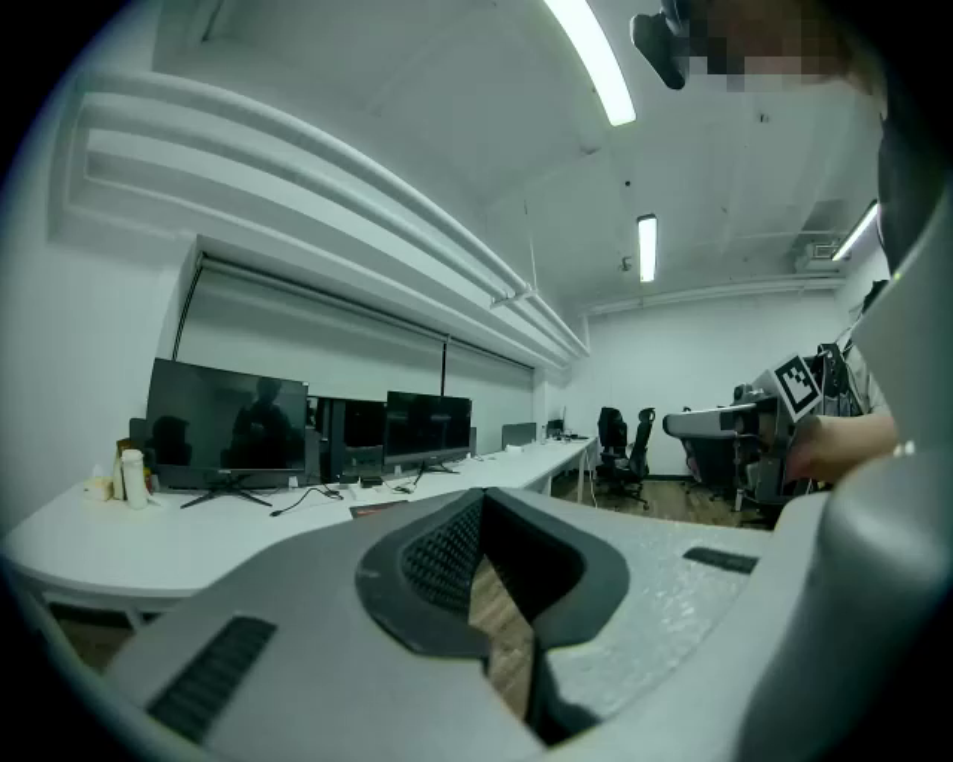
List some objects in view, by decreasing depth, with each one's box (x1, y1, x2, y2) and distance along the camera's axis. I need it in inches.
black office chair: [597, 408, 655, 509], 87.2 in
black computer monitor: [384, 391, 472, 464], 46.1 in

